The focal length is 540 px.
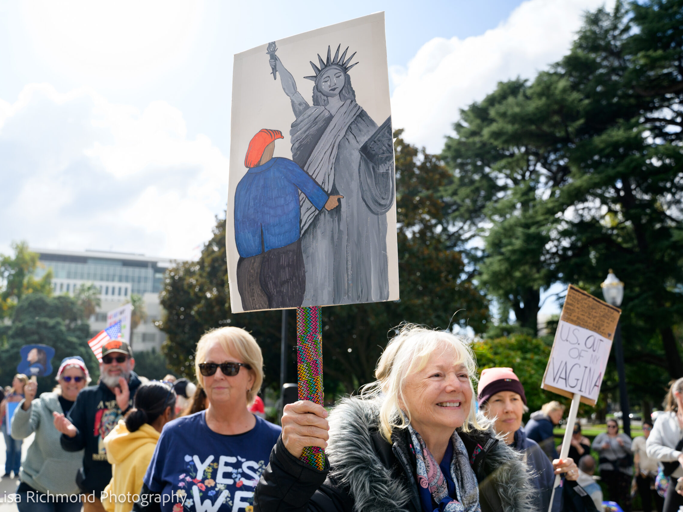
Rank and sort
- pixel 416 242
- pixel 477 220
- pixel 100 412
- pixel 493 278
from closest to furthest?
pixel 100 412 → pixel 416 242 → pixel 493 278 → pixel 477 220

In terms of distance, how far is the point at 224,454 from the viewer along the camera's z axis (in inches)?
96.7

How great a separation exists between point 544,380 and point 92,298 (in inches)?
2821

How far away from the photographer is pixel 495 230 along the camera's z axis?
21365 mm

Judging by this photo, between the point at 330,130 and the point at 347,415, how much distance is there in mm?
986

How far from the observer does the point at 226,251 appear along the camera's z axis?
182 centimetres

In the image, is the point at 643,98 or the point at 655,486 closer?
the point at 655,486

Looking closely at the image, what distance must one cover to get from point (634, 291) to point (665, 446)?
15165 mm

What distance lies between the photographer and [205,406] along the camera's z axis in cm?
361

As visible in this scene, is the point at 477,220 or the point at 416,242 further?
the point at 477,220

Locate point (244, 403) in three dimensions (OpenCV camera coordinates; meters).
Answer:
(-0.49, 0.74, 2.70)

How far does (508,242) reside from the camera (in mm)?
20890

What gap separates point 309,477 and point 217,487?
3.48 ft

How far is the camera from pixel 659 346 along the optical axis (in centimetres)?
2663

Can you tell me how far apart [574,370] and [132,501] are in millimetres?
2866

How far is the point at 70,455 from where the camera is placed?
4.33 metres

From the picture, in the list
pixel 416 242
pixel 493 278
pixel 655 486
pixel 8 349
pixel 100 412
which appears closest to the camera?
pixel 100 412

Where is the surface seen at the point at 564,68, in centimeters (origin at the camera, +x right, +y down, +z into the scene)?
(948, -797, 2312)

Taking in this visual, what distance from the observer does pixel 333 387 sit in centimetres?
2473

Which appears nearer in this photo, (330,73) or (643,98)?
(330,73)

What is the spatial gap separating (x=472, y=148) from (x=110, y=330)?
23031 millimetres

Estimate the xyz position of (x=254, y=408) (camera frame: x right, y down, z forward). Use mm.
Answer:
(-1171, 2044, 7185)

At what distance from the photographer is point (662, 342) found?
2096cm
